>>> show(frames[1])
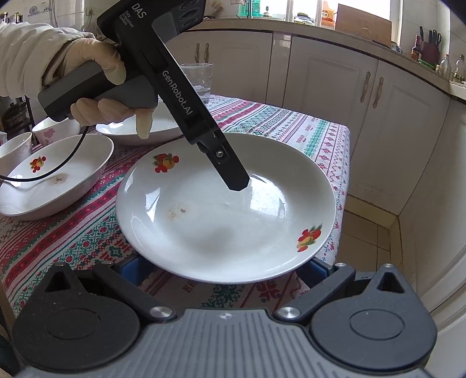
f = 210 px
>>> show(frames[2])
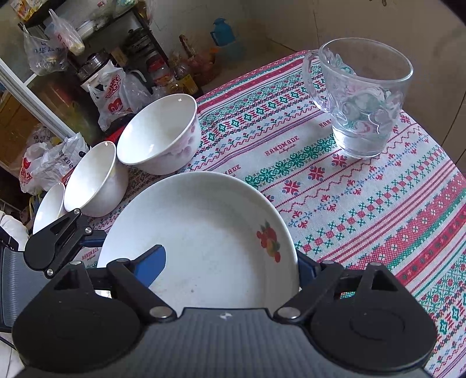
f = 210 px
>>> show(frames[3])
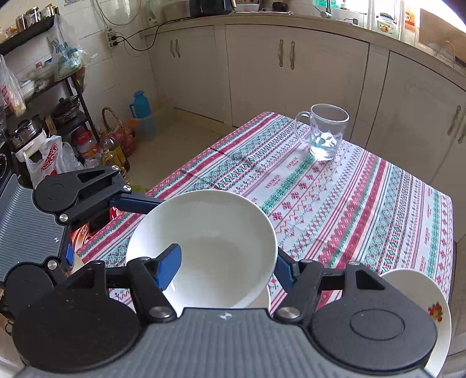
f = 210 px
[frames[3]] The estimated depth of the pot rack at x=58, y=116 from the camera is 102.4 centimeters.
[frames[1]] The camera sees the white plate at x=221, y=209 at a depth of 18.0 centimeters.
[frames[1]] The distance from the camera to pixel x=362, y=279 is 7.5 centimeters.
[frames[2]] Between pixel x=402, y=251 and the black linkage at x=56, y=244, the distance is 32.2 centimeters.
